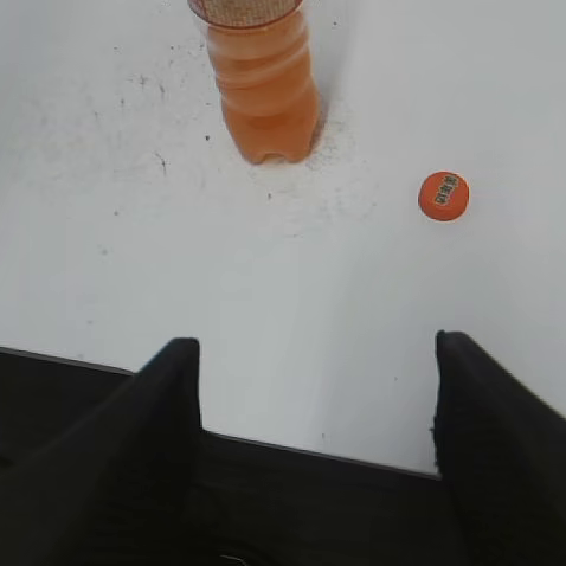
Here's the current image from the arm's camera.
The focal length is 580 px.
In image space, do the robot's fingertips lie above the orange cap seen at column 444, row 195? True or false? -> False.
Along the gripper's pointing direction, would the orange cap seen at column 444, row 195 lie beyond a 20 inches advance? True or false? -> False.
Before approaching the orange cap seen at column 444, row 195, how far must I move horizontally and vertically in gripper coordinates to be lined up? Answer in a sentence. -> The alignment correction needed for the orange cap seen at column 444, row 195 in gripper coordinates is 3.1 inches to the right and 1.3 inches down.
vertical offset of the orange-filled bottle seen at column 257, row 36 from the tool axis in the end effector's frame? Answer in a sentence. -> On the wrist cam picture, the orange-filled bottle seen at column 257, row 36 is away from where the fingers aim, vertically, by 2.2 inches up.
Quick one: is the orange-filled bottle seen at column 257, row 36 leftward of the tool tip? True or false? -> True.
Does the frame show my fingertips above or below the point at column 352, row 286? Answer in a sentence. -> In the frame, the fingertips are below the point at column 352, row 286.
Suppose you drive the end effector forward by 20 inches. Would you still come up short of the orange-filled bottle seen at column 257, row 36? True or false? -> False.
